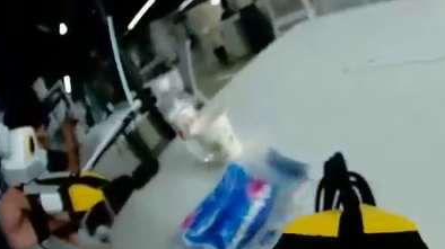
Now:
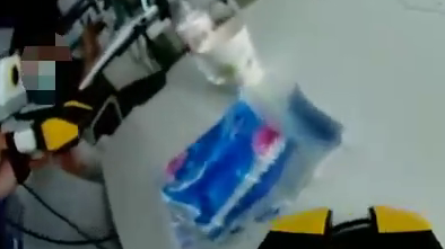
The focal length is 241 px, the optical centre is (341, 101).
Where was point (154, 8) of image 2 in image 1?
[137, 102]
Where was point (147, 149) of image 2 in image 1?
[155, 220]
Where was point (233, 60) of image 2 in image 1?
[218, 137]
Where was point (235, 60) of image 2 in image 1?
[220, 137]
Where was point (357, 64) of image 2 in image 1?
[313, 124]
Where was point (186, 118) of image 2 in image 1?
[187, 190]
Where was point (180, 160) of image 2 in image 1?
[192, 217]
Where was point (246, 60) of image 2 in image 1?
[229, 136]
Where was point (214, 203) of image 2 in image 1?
[225, 239]
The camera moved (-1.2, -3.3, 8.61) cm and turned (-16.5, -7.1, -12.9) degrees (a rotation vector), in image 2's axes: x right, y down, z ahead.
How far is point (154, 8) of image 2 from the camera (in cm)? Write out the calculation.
Same point in image 1: (137, 102)
Lens distortion: too large to triangulate
Depth ~ 38.5 cm
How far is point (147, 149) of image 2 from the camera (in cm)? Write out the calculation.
Same point in image 1: (155, 220)
Lens distortion: too large to triangulate
Depth ~ 28.1 cm
